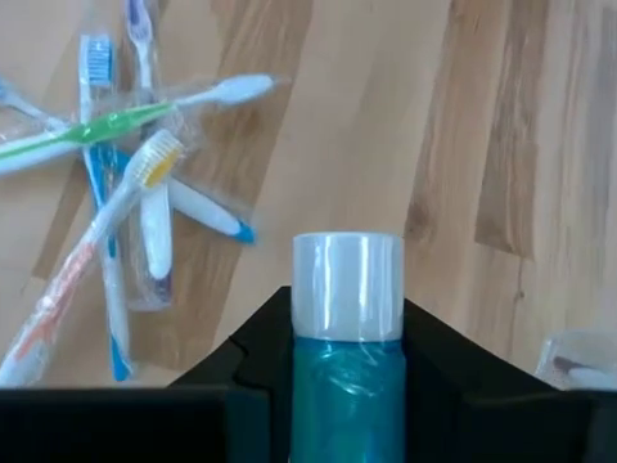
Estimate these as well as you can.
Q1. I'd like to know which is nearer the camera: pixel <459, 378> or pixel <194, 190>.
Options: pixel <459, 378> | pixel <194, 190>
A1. pixel <459, 378>

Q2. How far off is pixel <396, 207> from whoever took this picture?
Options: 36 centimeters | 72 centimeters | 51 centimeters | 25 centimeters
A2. 25 centimeters

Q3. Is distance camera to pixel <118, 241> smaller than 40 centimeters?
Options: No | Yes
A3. Yes

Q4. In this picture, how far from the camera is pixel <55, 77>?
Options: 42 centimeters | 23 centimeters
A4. 23 centimeters

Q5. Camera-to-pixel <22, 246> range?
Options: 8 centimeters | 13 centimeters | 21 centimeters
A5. 21 centimeters

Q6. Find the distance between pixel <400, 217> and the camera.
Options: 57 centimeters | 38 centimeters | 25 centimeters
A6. 25 centimeters

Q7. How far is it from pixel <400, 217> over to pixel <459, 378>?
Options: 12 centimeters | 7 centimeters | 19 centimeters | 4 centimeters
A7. 19 centimeters

